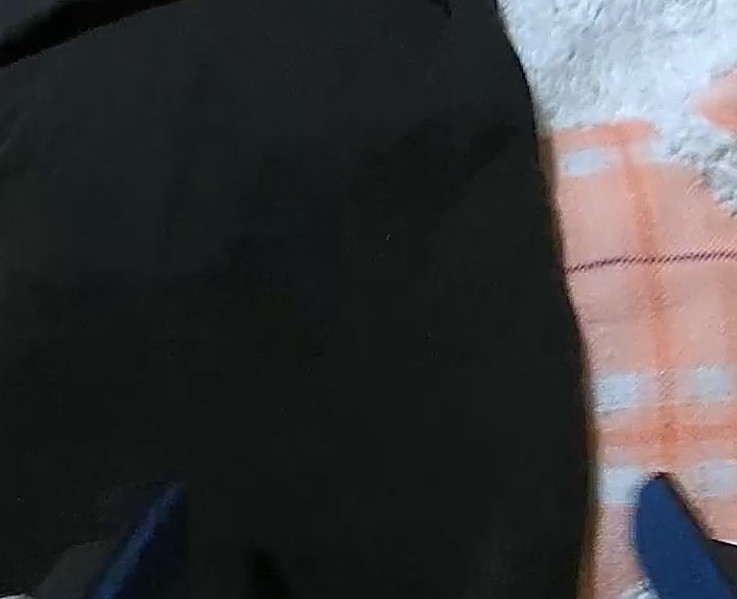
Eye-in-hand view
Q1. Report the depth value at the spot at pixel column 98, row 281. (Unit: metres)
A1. approx. 0.159 m

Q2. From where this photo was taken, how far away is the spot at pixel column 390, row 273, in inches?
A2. approx. 5.3 in

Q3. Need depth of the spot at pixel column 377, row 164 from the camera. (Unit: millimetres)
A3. approx. 149 mm

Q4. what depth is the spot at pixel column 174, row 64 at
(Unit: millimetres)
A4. approx. 208 mm

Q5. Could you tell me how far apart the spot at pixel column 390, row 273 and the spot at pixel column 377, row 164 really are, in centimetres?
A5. approx. 3.0 cm

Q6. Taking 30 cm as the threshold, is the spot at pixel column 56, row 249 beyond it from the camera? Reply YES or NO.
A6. NO

